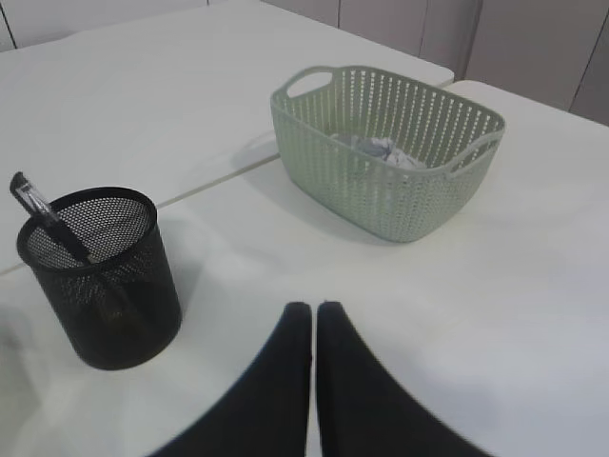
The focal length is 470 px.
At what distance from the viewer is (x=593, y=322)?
1.201 feet

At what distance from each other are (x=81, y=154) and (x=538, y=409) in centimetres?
52.9

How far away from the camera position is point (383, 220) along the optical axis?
41.5cm

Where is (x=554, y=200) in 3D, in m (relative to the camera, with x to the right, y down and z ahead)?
(0.258, -0.013, 0.489)

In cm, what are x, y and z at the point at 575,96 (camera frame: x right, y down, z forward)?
(100.6, -43.3, 176.0)

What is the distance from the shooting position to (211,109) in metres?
0.66

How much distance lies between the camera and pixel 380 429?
0.07m

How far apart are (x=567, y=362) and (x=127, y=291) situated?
30.7cm

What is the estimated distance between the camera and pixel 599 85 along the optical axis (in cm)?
168.8

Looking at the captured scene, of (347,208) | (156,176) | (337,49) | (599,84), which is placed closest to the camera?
(347,208)

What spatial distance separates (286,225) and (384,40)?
1.29 meters

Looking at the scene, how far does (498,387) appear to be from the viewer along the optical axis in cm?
32.2

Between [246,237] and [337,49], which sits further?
[337,49]

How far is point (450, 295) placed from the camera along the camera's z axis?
1.271 ft

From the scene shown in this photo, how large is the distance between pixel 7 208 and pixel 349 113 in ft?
1.26

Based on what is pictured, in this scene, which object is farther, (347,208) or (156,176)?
(156,176)

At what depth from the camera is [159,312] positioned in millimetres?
329

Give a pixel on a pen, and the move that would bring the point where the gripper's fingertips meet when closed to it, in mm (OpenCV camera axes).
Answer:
[43, 216], offset (-171, -29, 185)
